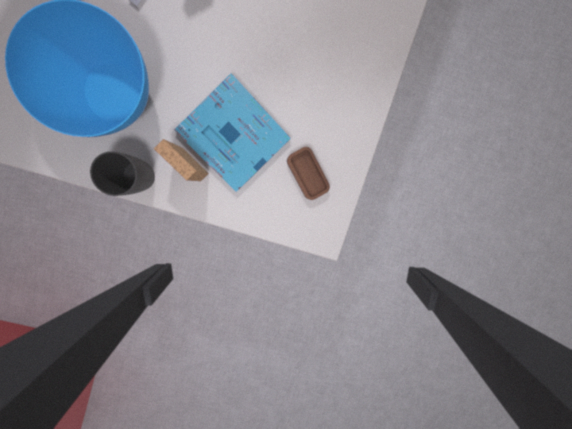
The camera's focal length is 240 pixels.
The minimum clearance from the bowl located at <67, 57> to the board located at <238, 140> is 4.6 centimetres.
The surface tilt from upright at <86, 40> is 28°.
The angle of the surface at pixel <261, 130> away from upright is 90°.
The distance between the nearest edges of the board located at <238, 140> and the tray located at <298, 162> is 1.8 centimetres.
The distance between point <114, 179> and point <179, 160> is 13.3 centimetres.
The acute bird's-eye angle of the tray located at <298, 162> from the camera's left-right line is 61°.
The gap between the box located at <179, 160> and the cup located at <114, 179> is 3.7 centimetres.
